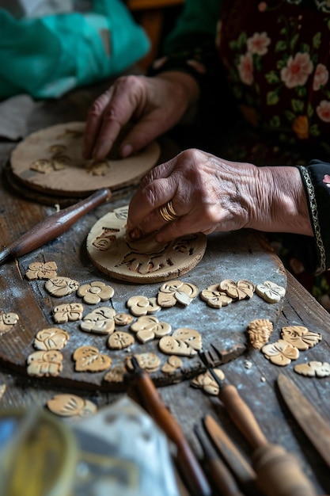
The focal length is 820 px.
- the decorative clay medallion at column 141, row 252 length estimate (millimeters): 126
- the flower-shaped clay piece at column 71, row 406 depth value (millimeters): 744
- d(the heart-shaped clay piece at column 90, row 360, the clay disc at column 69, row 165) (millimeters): 387
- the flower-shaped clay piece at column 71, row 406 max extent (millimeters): 46
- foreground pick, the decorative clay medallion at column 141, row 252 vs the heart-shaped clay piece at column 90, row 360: heart-shaped clay piece
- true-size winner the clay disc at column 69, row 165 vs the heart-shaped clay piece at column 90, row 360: clay disc
